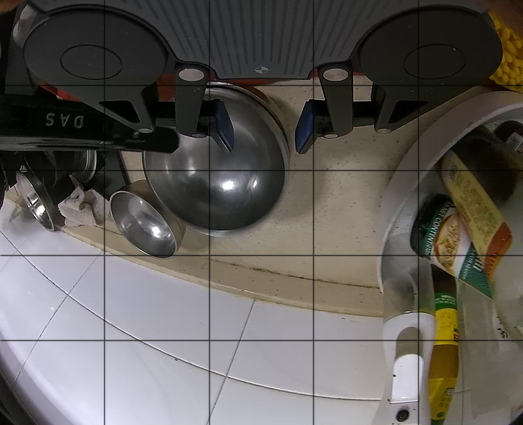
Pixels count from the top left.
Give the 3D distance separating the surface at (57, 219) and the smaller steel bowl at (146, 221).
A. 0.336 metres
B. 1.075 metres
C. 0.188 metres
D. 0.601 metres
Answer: A.
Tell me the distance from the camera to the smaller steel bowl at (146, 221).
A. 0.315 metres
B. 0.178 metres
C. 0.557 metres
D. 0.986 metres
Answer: A.
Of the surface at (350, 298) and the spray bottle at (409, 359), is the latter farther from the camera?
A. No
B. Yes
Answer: A.
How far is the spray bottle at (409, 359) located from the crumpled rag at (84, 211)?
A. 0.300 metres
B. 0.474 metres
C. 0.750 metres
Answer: B.
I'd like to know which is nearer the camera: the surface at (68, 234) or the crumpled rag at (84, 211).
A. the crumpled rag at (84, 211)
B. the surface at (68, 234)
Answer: A.
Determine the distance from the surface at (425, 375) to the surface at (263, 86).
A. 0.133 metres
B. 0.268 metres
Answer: B.
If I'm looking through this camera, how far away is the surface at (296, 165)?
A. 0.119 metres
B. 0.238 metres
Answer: B.
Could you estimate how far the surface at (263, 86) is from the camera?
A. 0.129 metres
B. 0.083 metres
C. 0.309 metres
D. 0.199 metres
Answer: D.
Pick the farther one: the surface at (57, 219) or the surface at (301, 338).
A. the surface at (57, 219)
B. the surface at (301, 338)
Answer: A.
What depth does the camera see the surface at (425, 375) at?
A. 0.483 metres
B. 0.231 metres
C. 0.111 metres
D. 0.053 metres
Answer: C.
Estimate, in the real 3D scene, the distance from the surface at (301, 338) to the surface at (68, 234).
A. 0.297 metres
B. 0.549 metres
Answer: B.
